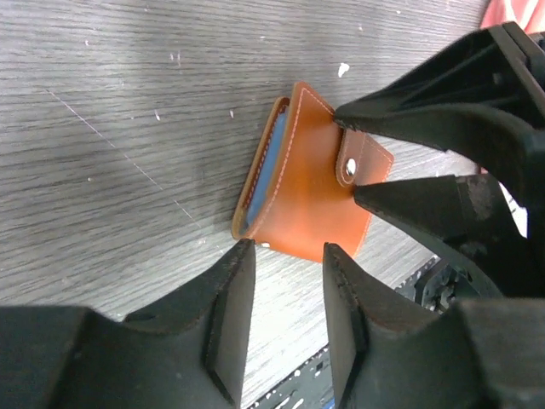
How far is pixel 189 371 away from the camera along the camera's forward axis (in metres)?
0.063

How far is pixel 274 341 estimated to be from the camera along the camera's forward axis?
0.224 metres

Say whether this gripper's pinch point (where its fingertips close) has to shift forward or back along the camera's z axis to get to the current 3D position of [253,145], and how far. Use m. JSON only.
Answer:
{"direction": "forward", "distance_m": 0.026}

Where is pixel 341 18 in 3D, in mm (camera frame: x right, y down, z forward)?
(37, -100, 196)

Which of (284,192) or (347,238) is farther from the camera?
(347,238)

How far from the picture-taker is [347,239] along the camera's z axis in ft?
0.741

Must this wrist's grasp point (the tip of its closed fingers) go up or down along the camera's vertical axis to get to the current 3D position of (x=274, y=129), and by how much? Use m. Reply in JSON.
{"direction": "up", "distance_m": 0.055}

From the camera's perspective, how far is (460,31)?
305 mm

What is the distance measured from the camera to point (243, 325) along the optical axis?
12.8cm

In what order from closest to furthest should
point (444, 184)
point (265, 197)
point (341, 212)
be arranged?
1. point (265, 197)
2. point (444, 184)
3. point (341, 212)

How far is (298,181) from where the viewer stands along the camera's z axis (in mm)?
181

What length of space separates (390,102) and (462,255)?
76 millimetres

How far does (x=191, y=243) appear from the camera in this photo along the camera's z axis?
0.164 meters

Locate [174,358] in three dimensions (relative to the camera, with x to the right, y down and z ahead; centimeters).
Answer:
(-1.5, 2.3, 5.6)

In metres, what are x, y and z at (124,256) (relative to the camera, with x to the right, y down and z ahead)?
(-0.056, 0.020, 0.143)

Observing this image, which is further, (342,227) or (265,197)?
(342,227)

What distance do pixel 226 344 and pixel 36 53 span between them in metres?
0.099

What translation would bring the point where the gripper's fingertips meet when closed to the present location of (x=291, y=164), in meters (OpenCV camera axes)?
(0.003, -0.038, 0.026)

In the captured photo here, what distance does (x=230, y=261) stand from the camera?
4.79 inches

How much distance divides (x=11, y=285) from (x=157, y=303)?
6.4cm

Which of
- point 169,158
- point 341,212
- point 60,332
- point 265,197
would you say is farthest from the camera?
point 341,212

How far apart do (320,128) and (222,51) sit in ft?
0.194

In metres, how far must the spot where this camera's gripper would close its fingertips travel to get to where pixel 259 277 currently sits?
0.056

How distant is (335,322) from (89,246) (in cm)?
8.9

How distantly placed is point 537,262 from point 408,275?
221mm

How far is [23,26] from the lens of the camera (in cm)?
10.6

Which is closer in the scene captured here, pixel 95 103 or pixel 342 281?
pixel 342 281
